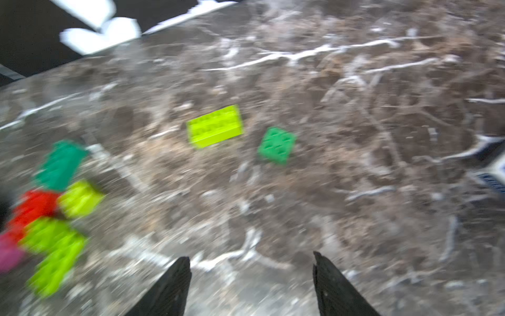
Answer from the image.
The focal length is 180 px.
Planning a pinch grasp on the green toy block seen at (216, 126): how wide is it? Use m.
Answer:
About 0.037 meters
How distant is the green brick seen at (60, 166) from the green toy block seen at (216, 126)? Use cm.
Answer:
About 23.1 centimeters
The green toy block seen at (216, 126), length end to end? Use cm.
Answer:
About 7.1 centimeters
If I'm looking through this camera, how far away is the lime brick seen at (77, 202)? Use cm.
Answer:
About 22.5 centimeters
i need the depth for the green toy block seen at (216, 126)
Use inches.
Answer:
About 8.8 inches
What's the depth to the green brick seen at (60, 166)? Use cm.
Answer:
About 24.9 centimeters
